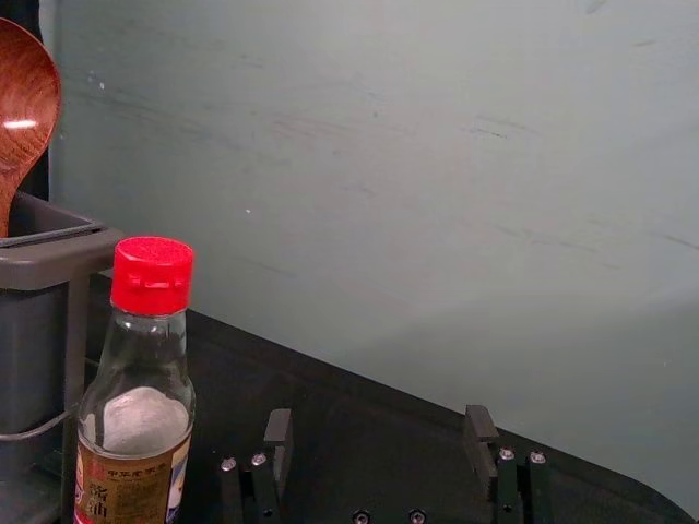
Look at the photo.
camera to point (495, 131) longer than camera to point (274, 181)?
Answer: No
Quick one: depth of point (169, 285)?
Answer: 0.163 m
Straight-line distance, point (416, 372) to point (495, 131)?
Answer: 0.421 m
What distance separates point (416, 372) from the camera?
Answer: 0.762 m
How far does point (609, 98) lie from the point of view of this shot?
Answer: 0.574 m
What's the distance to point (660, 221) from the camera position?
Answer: 0.598 m
